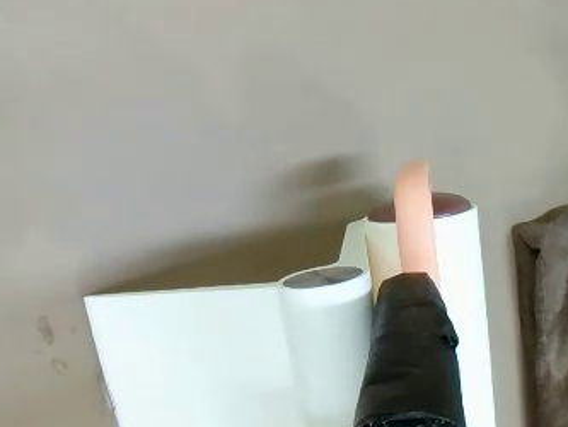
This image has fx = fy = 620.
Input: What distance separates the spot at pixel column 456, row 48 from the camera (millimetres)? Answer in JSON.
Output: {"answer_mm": 293}
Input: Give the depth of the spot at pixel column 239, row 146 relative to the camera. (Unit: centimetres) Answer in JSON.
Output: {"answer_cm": 24.7}
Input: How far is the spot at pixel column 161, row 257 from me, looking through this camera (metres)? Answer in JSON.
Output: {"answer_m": 0.233}
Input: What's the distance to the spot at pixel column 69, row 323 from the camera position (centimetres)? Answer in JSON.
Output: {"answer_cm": 21.8}
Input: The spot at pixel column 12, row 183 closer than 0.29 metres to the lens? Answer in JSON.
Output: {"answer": true}
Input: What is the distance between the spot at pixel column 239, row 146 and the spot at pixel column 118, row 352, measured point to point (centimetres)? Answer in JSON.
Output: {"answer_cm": 9.2}
